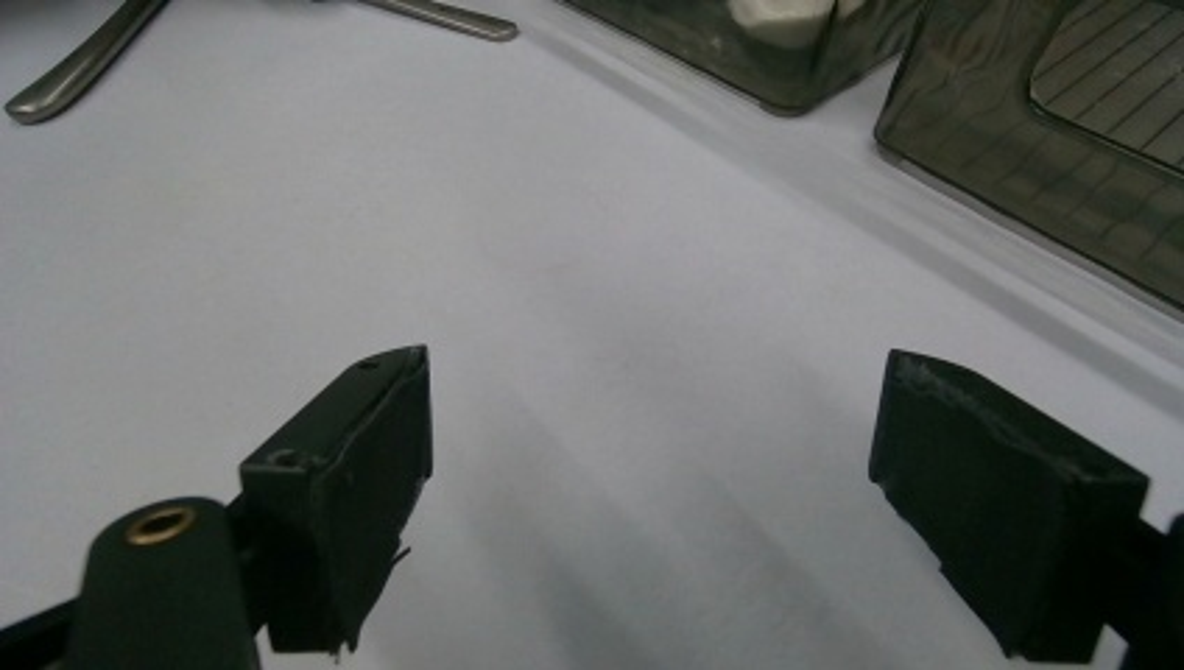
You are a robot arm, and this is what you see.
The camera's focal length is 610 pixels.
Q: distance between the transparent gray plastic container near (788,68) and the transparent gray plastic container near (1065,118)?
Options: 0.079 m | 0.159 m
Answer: 0.079 m
